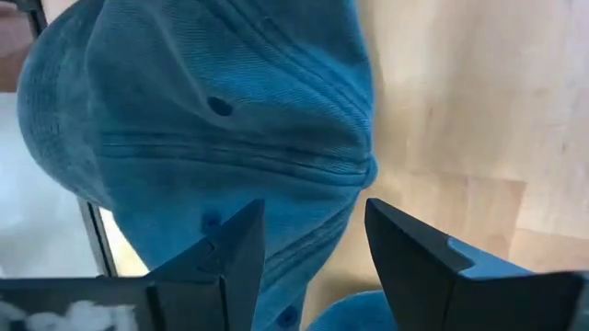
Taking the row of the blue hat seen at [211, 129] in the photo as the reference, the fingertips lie below it.
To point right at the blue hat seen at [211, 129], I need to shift 45 mm to the left and 26 mm up.
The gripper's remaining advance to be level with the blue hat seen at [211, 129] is 26 mm.
